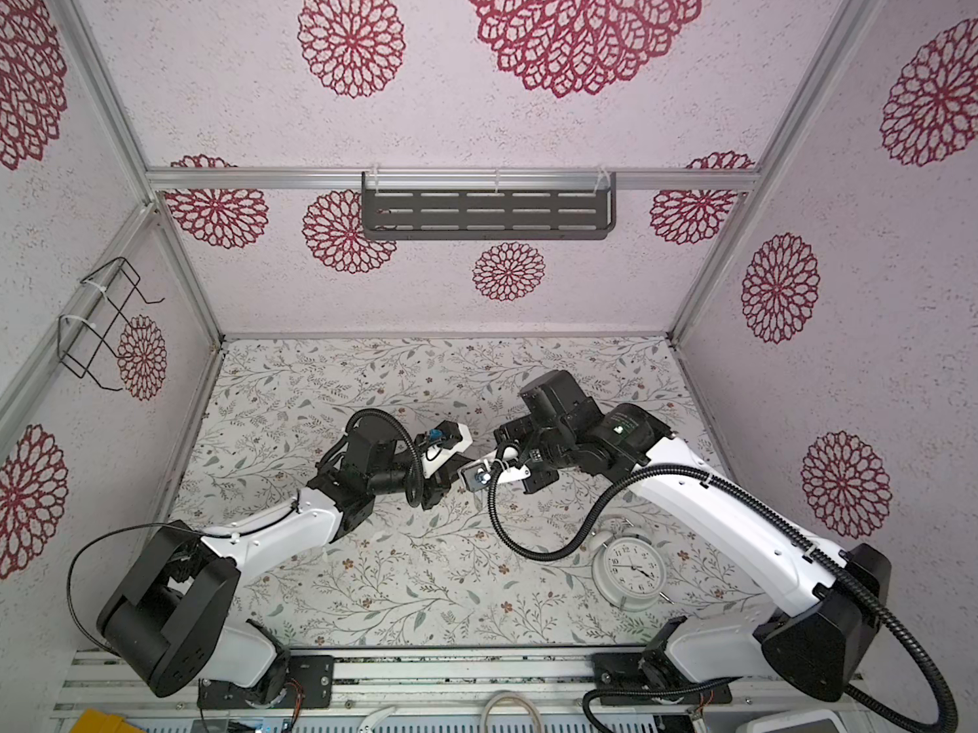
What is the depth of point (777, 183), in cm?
93.3
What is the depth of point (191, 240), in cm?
106.3
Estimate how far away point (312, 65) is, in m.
0.810
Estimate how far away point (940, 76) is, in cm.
64.3
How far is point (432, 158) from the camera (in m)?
0.933
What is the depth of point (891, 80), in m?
0.706
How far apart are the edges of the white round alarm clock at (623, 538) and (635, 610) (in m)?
0.114
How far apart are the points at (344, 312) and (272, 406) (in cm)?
29.7
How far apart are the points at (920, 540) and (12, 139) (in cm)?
135.4
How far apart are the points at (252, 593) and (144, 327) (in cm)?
56.8
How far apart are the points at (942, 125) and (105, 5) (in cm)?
119.6
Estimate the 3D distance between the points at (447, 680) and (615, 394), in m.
0.700
